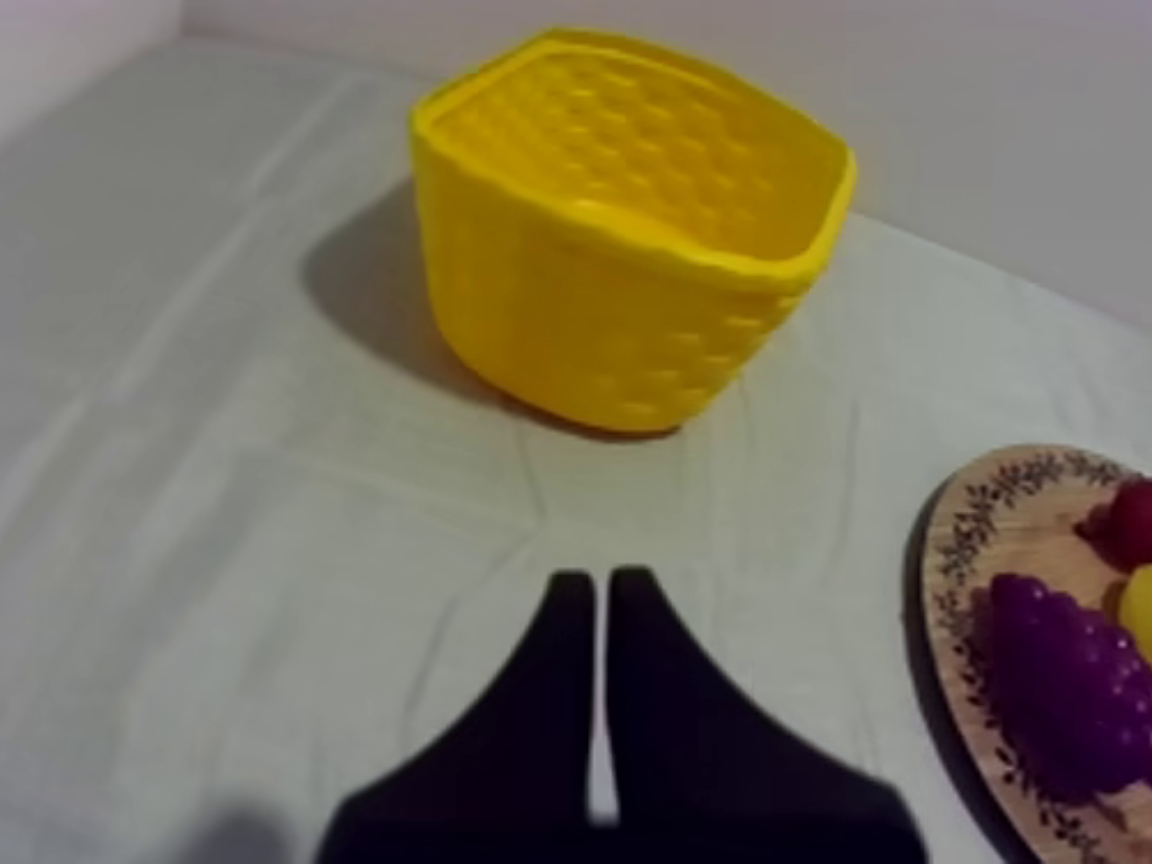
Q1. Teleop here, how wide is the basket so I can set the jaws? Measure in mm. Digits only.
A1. 172

